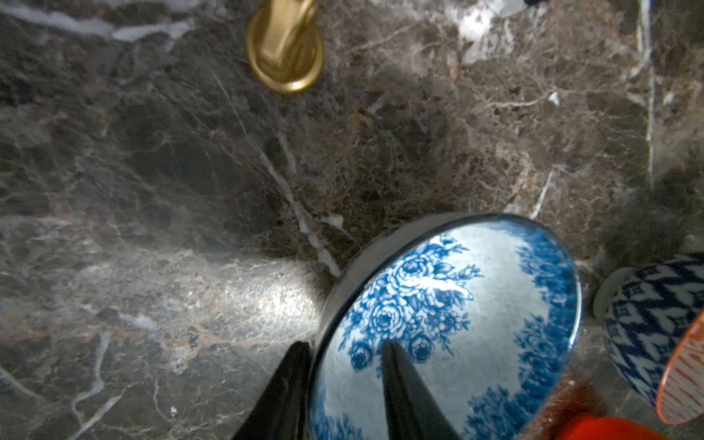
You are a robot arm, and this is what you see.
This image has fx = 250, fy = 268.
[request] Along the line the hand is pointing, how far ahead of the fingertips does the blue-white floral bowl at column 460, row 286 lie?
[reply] 3.6 cm.
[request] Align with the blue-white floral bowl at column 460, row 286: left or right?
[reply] Right.
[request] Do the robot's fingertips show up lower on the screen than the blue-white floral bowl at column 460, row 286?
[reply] Yes.
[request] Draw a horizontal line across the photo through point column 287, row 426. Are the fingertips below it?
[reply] No.
